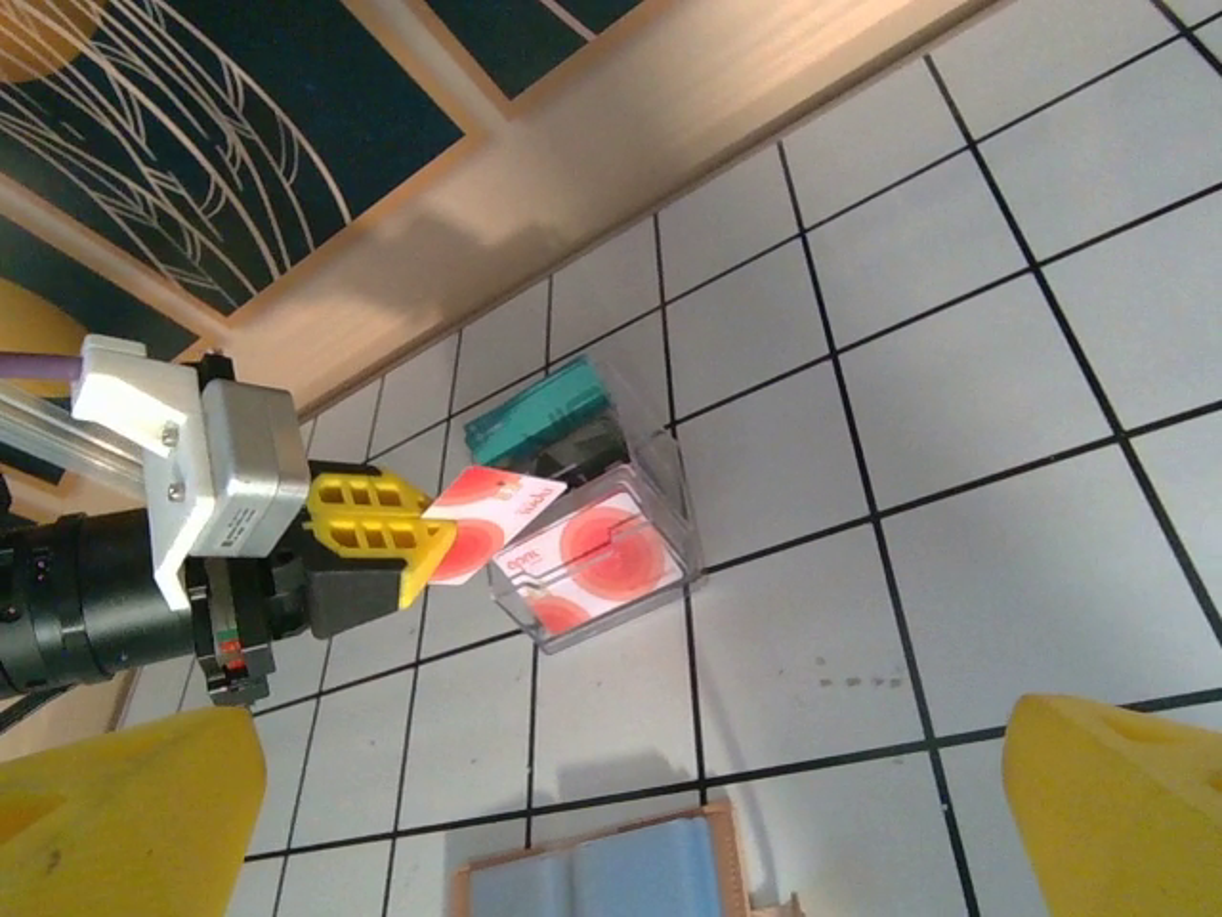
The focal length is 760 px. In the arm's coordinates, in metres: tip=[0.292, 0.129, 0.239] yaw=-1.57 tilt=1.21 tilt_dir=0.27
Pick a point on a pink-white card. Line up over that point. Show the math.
Pink-white card: pixel (493, 505)
Going straight down, the gripper lands: below the picture
Gap right in the picture ≈ -0.139 m
Gap up in the picture ≈ 0.153 m
Picture right, in the arm's axes = (cos(yaw), sin(yaw)) = (cos(-1.57), sin(-1.57)) = (0.001, -1.000)
Picture up, in the arm's axes = (-sin(yaw), cos(yaw)) = (1.000, 0.001)
Move = gap right × picture right + gap up × picture up = -0.139 × (0.001, -1.000) + 0.153 × (1.000, 0.001) = (0.153, 0.139) m
Target = tip + move = (0.292, 0.129) + (0.153, 0.139) = (0.445, 0.268) m
Length of the move = √(0.153² + 0.139²) = 0.207 m
Lined up before moving (within 0.02 m)? 0.207 ≥ 0.02, so no
